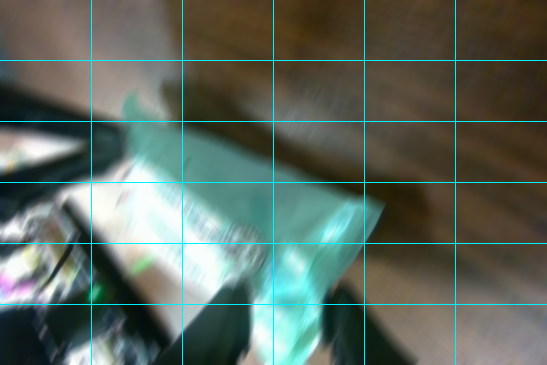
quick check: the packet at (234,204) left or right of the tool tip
Left!
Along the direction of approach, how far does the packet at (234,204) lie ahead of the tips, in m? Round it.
0.02 m in the pointing direction.
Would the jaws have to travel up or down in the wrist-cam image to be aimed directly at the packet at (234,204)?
In the picture, up.
